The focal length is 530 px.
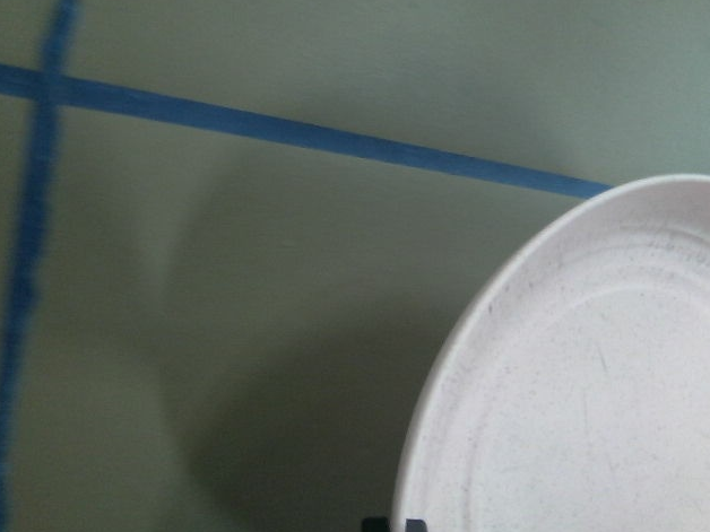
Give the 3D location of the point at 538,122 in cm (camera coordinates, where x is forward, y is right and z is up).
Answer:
(26.5, 9.3, 7.2)

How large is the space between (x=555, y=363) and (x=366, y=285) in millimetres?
83

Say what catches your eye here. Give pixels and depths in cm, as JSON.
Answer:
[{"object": "pink plate", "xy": [583, 389], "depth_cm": 19.6}]

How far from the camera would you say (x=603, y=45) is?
280mm

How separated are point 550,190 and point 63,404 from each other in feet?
0.78

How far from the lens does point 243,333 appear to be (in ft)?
0.69

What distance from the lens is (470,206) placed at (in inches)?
9.89

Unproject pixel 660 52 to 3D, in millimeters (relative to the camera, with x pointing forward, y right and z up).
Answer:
(299, 175, 122)

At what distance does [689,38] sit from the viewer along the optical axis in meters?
0.31

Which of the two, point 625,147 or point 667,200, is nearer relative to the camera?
point 667,200

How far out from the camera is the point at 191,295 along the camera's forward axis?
0.659ft

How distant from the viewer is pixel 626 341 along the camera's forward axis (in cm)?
20.3

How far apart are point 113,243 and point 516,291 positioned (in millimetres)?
144

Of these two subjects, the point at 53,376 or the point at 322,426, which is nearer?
the point at 53,376

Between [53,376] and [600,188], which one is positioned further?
[600,188]

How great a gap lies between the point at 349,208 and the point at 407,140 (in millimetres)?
42

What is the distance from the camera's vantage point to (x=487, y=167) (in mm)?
254

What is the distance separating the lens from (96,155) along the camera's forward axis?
0.19 m
